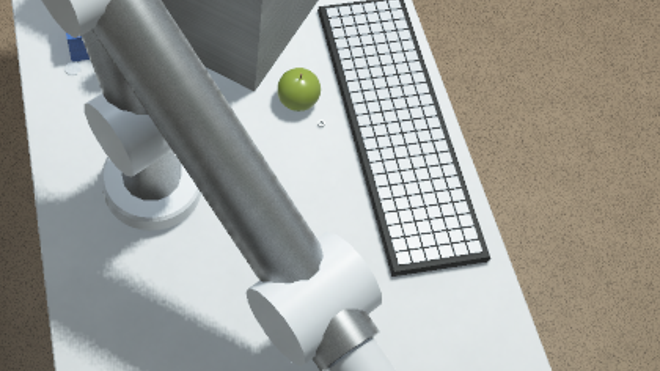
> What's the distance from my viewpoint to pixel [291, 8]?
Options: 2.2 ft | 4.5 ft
4.5 ft
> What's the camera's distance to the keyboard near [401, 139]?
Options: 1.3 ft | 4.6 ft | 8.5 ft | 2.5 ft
4.6 ft
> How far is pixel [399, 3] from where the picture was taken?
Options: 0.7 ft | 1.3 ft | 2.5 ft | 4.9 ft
4.9 ft
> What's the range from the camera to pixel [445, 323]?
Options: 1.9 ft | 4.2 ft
4.2 ft
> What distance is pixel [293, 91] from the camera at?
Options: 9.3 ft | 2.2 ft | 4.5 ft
4.5 ft
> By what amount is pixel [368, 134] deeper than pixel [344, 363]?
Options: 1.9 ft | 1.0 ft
1.0 ft
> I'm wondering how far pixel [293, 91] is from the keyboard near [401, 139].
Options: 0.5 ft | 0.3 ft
0.5 ft
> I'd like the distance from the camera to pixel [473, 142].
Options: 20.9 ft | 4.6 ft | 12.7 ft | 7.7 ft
7.7 ft
